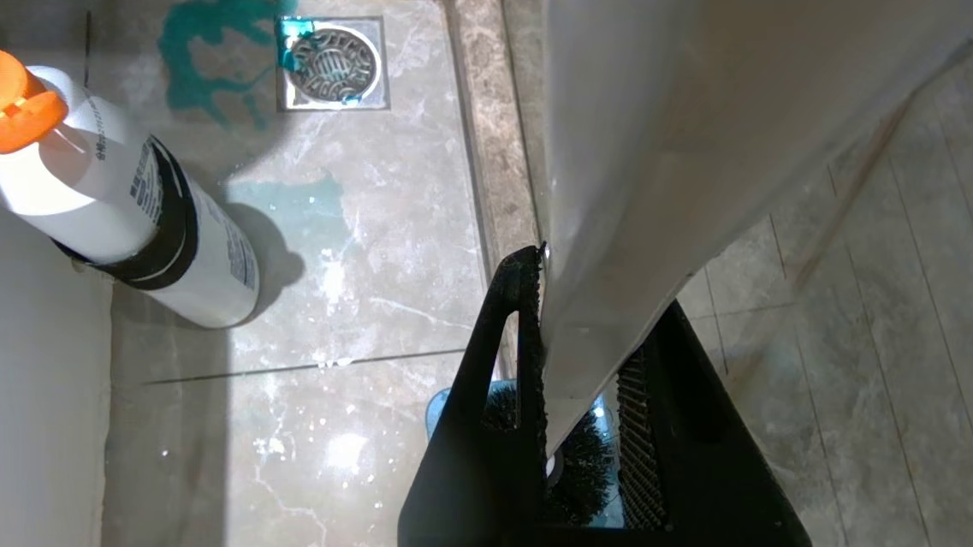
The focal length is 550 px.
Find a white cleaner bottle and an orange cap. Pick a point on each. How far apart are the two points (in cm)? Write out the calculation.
White cleaner bottle: pixel (85, 175), depth ≈ 23.6 cm
Orange cap: pixel (20, 111), depth ≈ 20.4 cm
Gap in the image plane ≈ 1.7 cm
Depth gap = 23.6 − 20.4 = 3.2 cm
Straight-line distance = √(gap in the image plane² + depth gap²) = √(1.7² + 3.2²) = 3.6 cm
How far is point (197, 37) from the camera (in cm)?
50.4
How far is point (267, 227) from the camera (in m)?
0.475
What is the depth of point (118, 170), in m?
0.251
